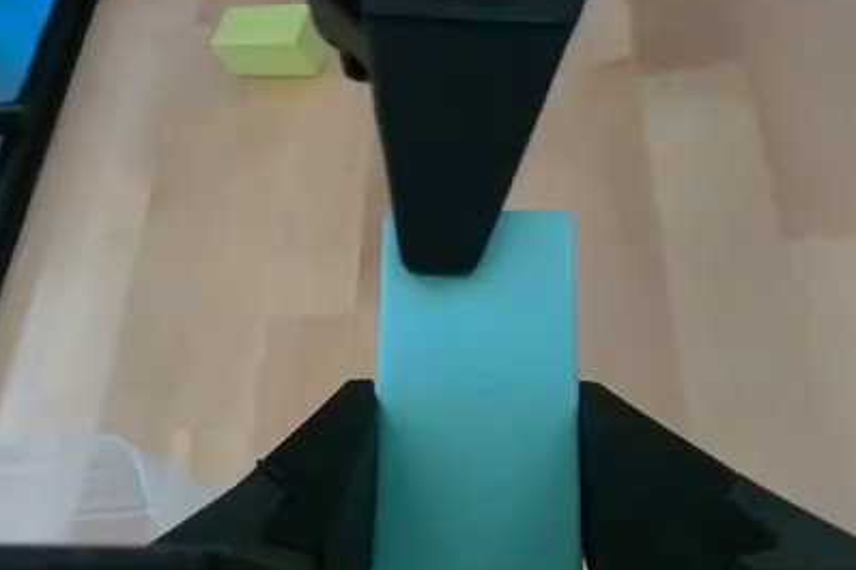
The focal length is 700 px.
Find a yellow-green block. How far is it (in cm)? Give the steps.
Pixel: (267, 41)
Endpoints: (270, 7), (270, 76)
Size in pixels = 76 - 7 = 69 px
Real size: about 3.9 cm
Distance from the camera = focal length * real size / size in pixels = 700 * 3.9 / 69 = 39.6 cm
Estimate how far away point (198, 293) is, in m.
0.37
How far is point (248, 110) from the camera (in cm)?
42.2
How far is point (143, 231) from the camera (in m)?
0.41
